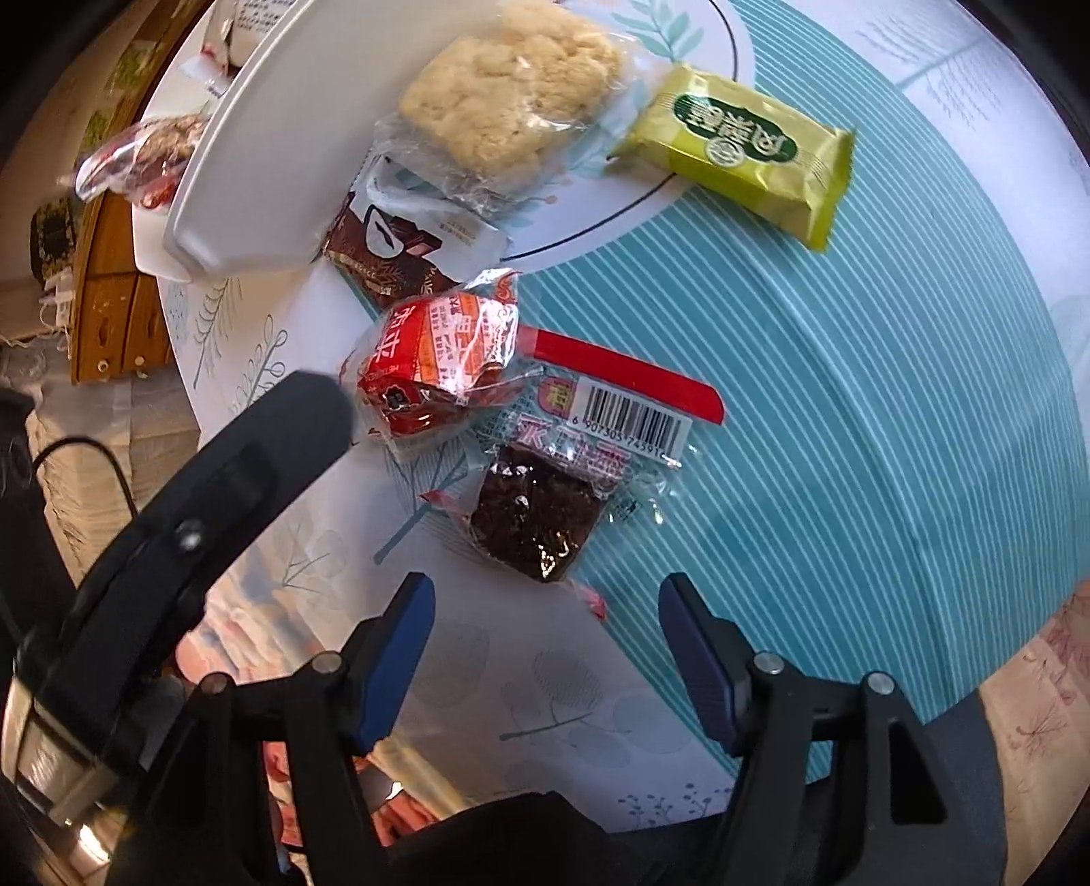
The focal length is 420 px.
the green packet located at [742, 150] to the red packet located at [436, 371] straight line (inches): 4.3
approx. length of the barcode label (inches): 1.4
the brown chocolate packet located at [385, 252] camera depth (inches): 5.4
estimated depth of the barcode label (inches): 4.9
depth reading for the pale rice cake (inches): 3.5
the barcode label width, estimated (inches): 0.6
